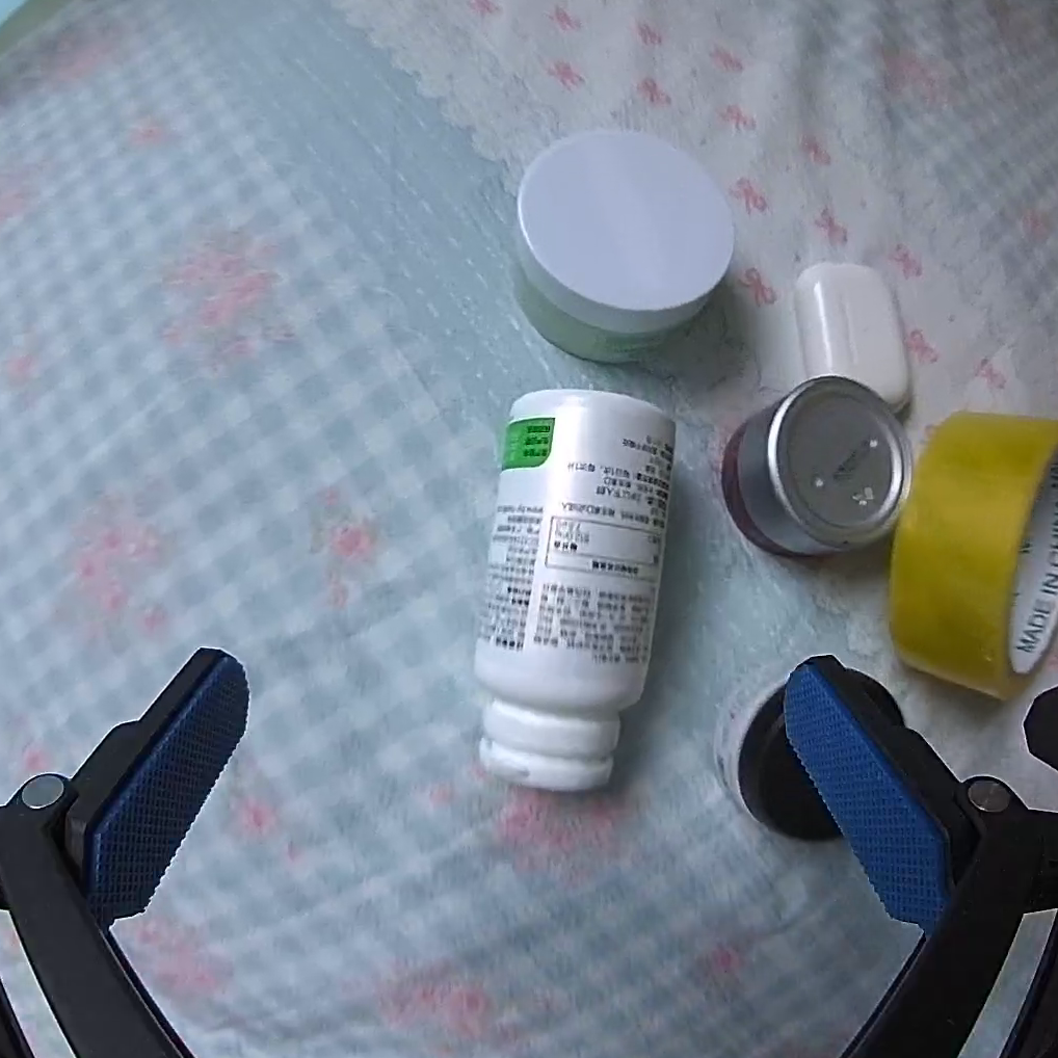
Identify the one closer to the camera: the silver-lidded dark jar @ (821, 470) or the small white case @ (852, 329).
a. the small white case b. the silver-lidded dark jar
b.
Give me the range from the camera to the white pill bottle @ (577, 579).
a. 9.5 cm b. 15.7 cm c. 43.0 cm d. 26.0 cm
b.
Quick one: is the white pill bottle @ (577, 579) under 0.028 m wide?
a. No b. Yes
a.
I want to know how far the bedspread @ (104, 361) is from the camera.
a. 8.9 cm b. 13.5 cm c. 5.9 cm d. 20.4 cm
d.
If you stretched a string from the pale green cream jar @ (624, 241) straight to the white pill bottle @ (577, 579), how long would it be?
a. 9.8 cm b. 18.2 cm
a.
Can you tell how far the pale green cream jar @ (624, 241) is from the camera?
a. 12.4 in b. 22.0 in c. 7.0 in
c.
